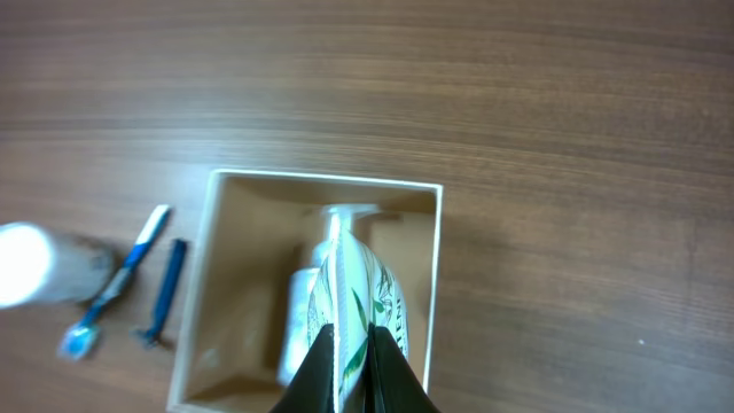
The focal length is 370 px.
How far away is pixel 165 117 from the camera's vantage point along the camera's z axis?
17.61 inches

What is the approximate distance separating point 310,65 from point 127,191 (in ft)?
0.850

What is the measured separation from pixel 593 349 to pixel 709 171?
0.196m

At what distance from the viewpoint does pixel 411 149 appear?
389 mm

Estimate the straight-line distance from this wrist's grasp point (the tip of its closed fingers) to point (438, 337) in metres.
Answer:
0.275

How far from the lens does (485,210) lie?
363mm

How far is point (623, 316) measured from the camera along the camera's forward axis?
1.066ft

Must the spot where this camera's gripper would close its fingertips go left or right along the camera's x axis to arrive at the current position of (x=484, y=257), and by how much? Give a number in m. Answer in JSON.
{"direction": "right", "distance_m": 0.115}

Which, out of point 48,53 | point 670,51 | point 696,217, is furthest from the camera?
point 48,53

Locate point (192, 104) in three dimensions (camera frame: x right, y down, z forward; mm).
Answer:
(-206, -120, 445)

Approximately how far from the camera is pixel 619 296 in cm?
32.8

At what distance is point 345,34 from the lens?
432 mm

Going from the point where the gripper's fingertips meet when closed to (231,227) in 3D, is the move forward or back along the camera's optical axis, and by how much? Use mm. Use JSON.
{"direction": "forward", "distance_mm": 226}

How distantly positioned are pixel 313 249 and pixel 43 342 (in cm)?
32.5

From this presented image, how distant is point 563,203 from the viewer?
353mm

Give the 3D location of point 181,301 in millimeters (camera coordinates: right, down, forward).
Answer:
(-194, 102, 395)

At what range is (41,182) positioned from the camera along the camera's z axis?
456 mm

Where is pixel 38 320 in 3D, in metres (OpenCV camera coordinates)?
(-0.368, 0.131, 0.416)

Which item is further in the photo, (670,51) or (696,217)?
(670,51)

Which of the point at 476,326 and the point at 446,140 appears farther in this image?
the point at 446,140

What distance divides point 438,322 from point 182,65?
0.424 metres

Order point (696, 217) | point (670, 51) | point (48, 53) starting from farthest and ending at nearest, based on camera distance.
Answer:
point (48, 53) → point (670, 51) → point (696, 217)

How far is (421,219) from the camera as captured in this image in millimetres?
370

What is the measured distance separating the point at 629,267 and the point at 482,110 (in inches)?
7.89

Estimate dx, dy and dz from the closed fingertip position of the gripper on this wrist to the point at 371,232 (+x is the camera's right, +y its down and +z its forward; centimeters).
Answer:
(0.8, -0.8, 27.8)

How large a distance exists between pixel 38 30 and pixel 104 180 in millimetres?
265

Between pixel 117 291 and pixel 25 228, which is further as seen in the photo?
pixel 117 291
